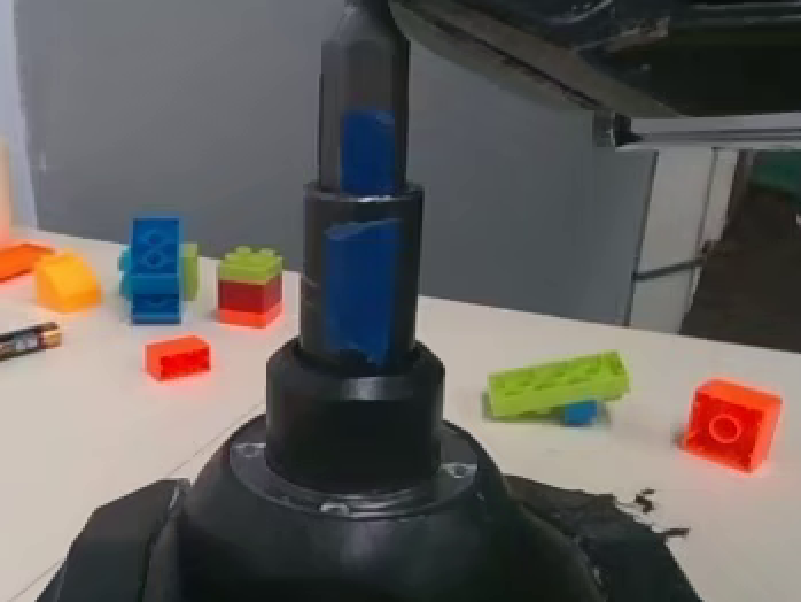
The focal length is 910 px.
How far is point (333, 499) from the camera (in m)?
0.078
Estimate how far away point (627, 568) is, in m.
0.073
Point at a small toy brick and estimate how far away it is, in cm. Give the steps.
Pixel: (733, 417)
Endpoints: (721, 462), (743, 387)
Span in the image = √((743 − 721)² + (462 − 387)²) = 78 px
Physical span ≈ 3.4 cm
Distance from the camera = focal length × physical span ÷ span in the image = 910 × 3.4 ÷ 78 = 39.7 cm
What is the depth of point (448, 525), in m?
0.077
